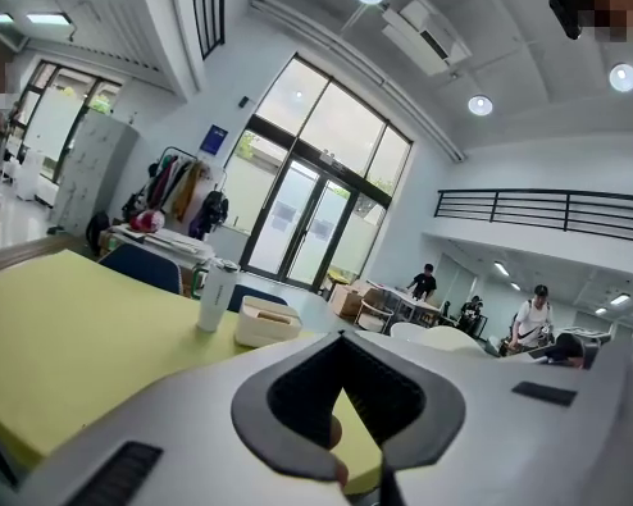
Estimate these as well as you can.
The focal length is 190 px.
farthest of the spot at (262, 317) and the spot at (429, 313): the spot at (429, 313)
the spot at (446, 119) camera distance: 3.93 m
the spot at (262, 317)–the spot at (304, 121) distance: 3.98 m
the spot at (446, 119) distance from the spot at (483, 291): 6.24 m
